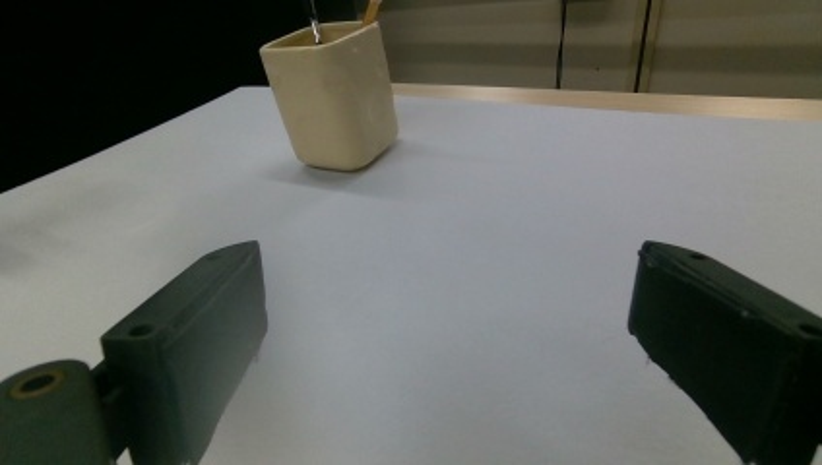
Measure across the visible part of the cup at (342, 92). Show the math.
Actual span ≈ 9.9 cm
Edge pixels: (280, 113), (389, 77)
Apparent span = √((389 − 280)² + (113 − 77)²) = 115 px
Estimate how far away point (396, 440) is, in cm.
17.5
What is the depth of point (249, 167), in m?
0.425
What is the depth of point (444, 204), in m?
0.313
